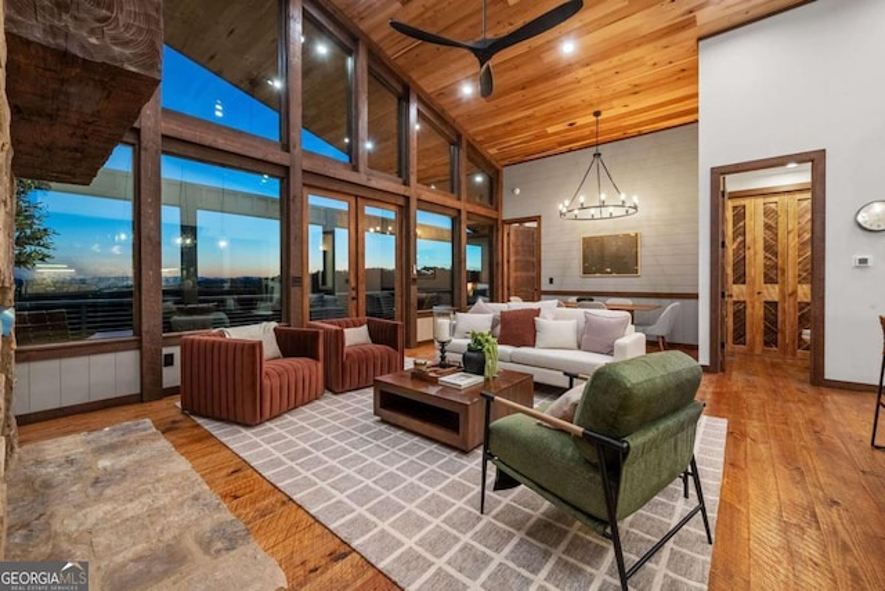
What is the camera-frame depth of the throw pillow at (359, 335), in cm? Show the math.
Edges: (344, 338), (369, 334)
True size across the view ≈ 29.2 cm
Apparent size = √((369 - 344)² + (338 - 334)²) = 25 px
Focal length ≈ 390 px
Depth = focal length × true size / apparent size = 390 × 29.2 / 25 = 455.5 cm
